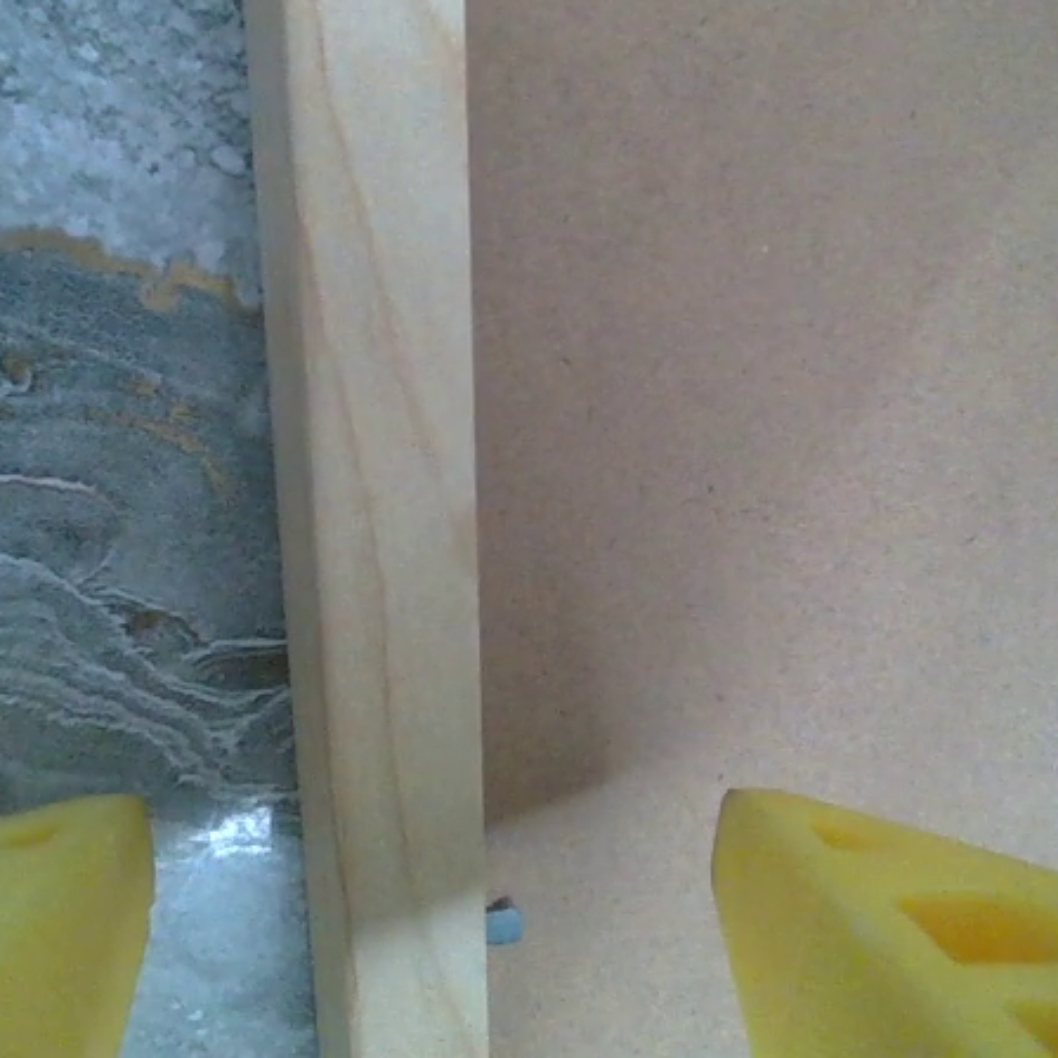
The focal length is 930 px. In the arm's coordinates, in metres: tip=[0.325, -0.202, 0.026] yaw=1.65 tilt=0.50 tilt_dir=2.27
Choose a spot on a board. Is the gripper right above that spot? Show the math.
Board: at (811, 350)
Where the gripper would land: (433, 841)
Gap right in the image ≈ 0.054 m
Gap up in the image ≈ 0.048 m
Image right, in the arm's axes = (cos(yaw), sin(yaw)) = (cos(1.65), sin(1.65)) = (-0.079, 0.997)
Image up, in the arm's axes = (-sin(yaw), cos(yaw)) = (-0.997, -0.079)
Move = gap right * image right + gap up * image up = 0.054 * (-0.079, 0.997) + 0.048 * (-0.997, -0.079) = (-0.052, 0.050) m
Goal = tip + move = (0.325, -0.202) + (-0.052, 0.050) = (0.273, -0.152) m
Length of the move = sqrt((-0.052)^2 + 0.050^2) = 0.072 m
Lined up (within 0.02 m)? 0.072 >= 0.02, so no
